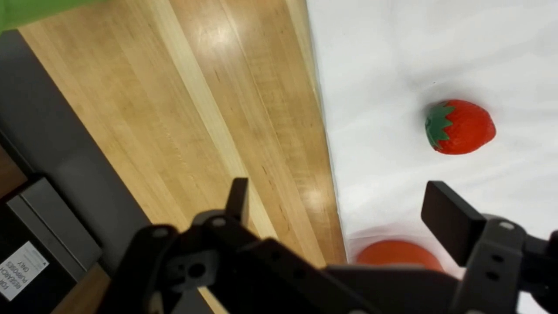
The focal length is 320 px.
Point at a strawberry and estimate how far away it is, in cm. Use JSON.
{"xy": [461, 127], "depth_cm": 24.7}
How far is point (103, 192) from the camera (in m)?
2.091
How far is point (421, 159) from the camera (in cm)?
30.9
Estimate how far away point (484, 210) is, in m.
0.319
